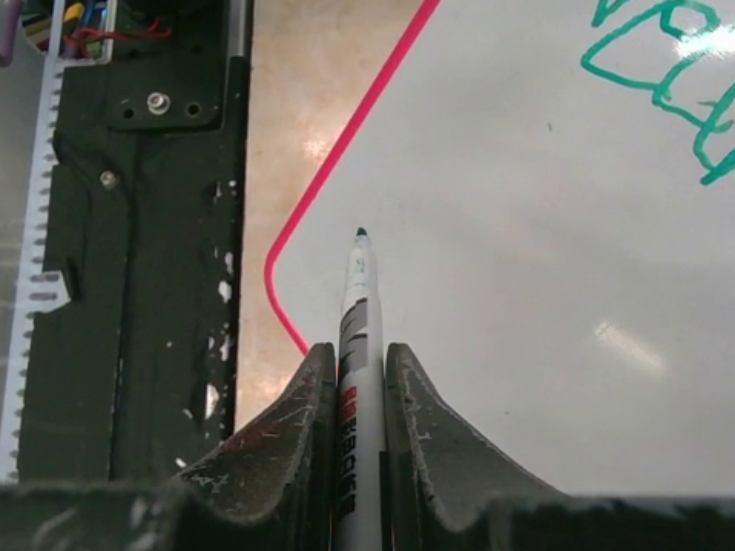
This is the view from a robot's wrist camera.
1. Say the depth of the spot at (425, 83).
0.253 m
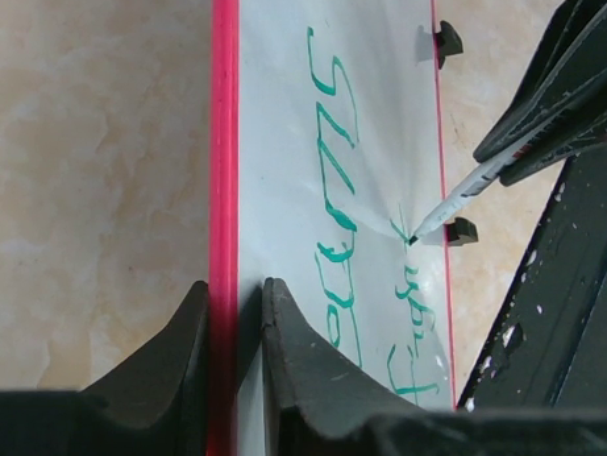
2. Say the depth of the spot at (603, 364).
0.462 m
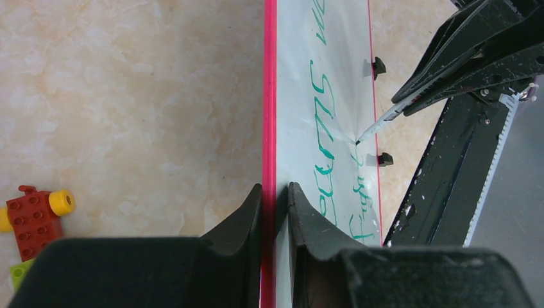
3. Say the depth of the spot at (237, 151).
0.370 m
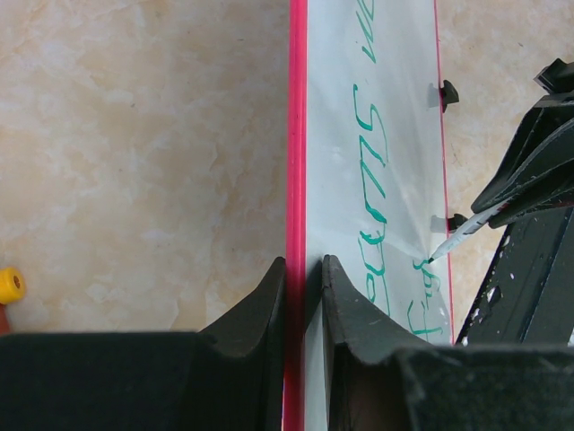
4. Say the depth of the spot at (125, 397).
0.032 m
